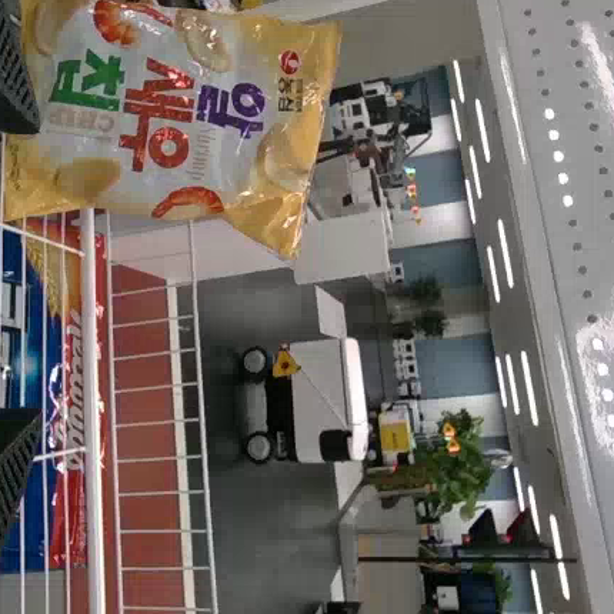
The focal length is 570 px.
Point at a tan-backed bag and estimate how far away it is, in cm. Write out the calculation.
Location: (180, 113)
Edges: (154, 215), (181, 10)
Size in the image = √((181 − 154)² + (215 − 10)²) = 207 px
Actual size ≈ 15.2 cm
Distance from the camera = focal length × actual size / size in the image = 570 × 15.2 / 207 = 41.9 cm
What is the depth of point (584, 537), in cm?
34.0
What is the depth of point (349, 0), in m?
0.44
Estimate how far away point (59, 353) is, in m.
0.45
